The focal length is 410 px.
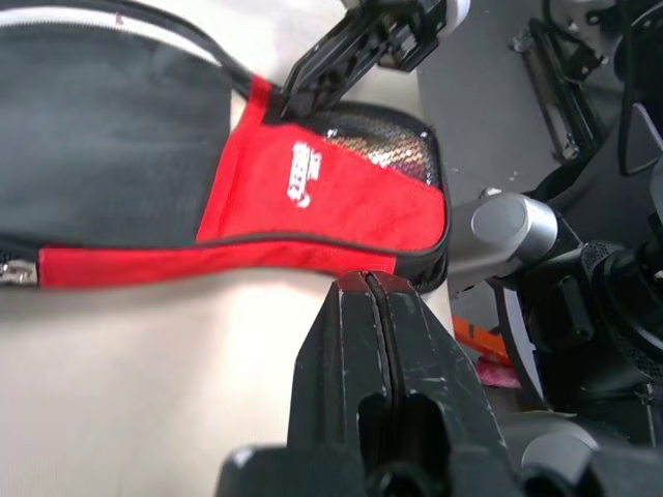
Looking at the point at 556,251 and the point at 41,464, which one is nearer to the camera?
the point at 41,464

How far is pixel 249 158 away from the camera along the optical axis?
19.9 centimetres

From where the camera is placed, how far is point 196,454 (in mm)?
153

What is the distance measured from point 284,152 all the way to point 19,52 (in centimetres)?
13.6

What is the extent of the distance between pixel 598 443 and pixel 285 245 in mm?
298

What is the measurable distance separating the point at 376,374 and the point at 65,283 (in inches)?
5.82

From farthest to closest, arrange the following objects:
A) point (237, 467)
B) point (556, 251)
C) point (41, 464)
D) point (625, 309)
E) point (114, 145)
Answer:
point (556, 251), point (625, 309), point (114, 145), point (41, 464), point (237, 467)

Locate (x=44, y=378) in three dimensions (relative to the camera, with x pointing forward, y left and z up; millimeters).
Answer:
(154, 109, -48)

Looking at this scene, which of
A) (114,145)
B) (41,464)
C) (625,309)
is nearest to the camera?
(41,464)

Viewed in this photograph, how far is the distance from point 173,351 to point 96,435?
0.039 m

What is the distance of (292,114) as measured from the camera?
0.230 metres

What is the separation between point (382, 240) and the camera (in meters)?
0.203

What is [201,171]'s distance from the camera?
0.646 feet

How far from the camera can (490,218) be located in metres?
0.436

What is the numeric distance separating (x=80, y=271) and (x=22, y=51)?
0.406 feet

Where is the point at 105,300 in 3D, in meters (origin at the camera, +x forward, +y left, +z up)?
(0.174, 0.096, -0.021)

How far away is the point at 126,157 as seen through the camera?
18.9cm

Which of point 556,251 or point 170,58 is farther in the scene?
point 556,251

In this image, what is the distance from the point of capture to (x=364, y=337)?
0.221 ft

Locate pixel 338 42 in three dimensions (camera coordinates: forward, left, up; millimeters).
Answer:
(212, -4, 110)

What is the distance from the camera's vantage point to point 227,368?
172mm

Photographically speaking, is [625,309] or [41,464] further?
[625,309]

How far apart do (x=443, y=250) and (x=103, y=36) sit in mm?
214
